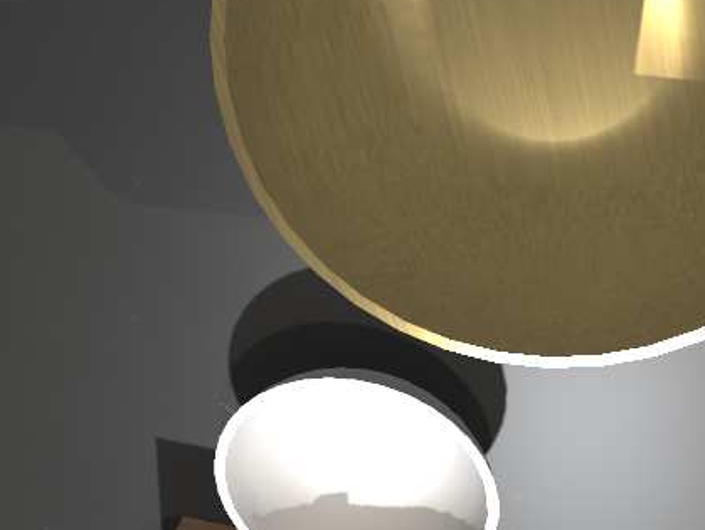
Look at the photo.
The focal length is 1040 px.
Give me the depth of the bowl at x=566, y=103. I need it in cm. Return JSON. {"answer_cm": 23.9}
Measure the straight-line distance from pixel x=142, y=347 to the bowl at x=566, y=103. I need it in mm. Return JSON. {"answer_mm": 146}
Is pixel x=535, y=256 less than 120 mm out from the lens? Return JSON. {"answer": false}
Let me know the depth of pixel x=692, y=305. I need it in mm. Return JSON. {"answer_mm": 229}
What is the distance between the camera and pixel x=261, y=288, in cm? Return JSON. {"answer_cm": 29.0}
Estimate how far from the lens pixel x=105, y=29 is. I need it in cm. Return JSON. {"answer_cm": 26.1}
